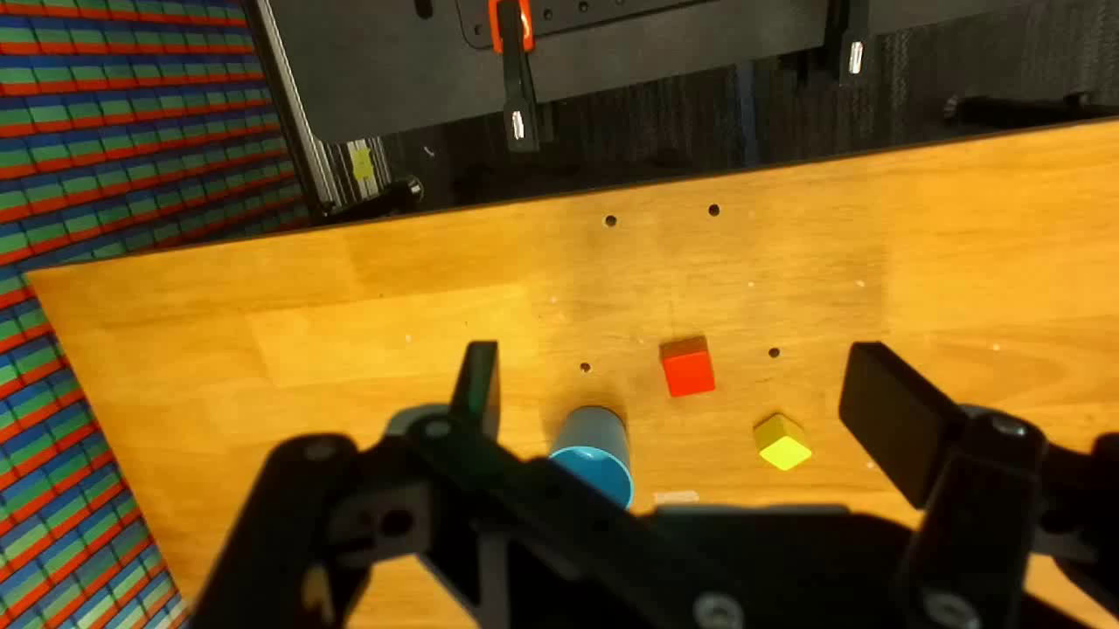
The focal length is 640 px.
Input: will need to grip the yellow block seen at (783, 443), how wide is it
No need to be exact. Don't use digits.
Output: four centimetres
